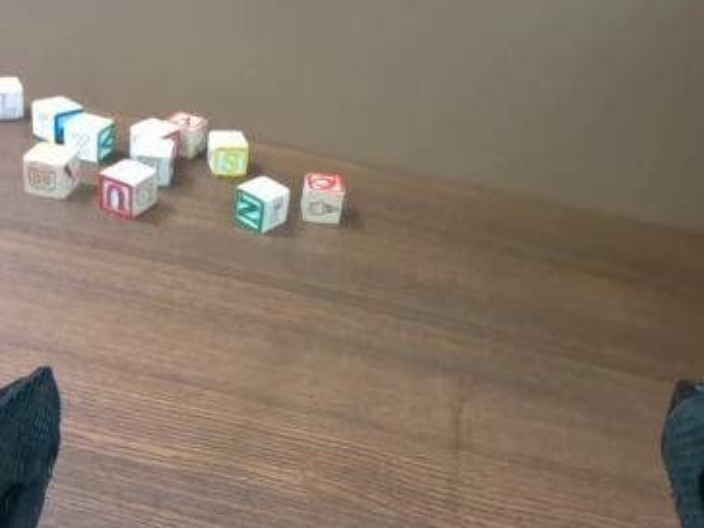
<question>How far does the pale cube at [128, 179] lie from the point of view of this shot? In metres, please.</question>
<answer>Somewhere near 0.453 metres.</answer>
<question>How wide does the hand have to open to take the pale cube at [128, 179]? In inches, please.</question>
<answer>I'd say 1.5 inches.</answer>
